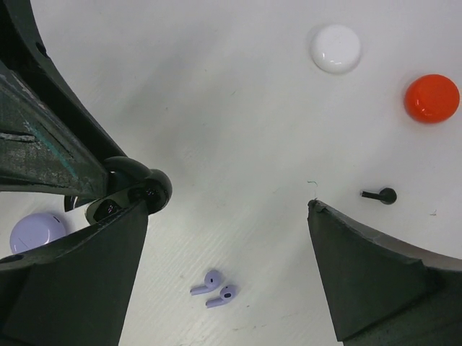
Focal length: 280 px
For the next grasp on the lavender case at <36, 232>, shift left or shift right?
Pretty sure it's left.

In the direction the fingers point, how far is the lavender case at <36, 232> ahead of the jaws, in inches?
Estimated 1.6 inches.

Distance, please: fingertips to the white case at <336, 48>. (in inches)
I'd put it at 8.8 inches.

